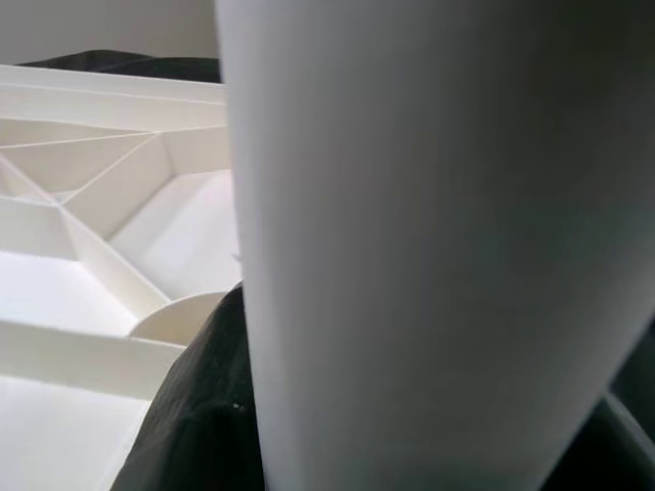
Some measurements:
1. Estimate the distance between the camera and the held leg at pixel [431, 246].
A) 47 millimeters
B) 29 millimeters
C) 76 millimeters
A
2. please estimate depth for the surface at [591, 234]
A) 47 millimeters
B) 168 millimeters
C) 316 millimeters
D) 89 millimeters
A
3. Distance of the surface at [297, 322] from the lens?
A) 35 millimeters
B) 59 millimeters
B
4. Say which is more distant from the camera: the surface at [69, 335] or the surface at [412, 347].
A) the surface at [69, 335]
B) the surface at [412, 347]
A
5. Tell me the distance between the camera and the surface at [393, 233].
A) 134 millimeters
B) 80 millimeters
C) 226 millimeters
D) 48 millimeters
D
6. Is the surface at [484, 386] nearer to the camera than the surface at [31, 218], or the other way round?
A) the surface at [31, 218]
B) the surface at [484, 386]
B
